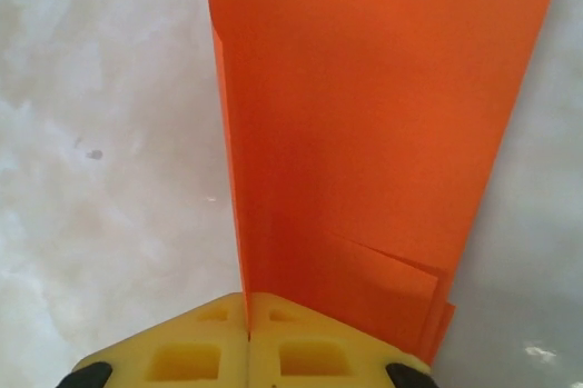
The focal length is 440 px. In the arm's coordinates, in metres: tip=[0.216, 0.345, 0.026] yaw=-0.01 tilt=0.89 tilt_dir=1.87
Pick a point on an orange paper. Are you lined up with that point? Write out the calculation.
Orange paper: at (378, 18)
Spot straight below the gripper: (277, 316)
Error right in the image ≈ 0.034 m
Error up in the image ≈ 0.075 m
Image right, in the arm's axes = (cos(yaw), sin(yaw)) = (cos(-0.01), sin(-0.01)) = (1.000, -0.010)
Image up, in the arm's axes = (-sin(yaw), cos(yaw)) = (0.010, 1.000)
Move = error right × image right + error up × image up = 0.034 × (1.000, -0.010) + 0.075 × (0.010, 1.000) = (0.035, 0.075) m
New position = tip + move = (0.216, 0.345) + (0.035, 0.075) = (0.251, 0.420) m
Length of the move = √(0.035² + 0.075²) = 0.083 m
Lined up (within 0.02 m)? 0.083 ≥ 0.02, so no
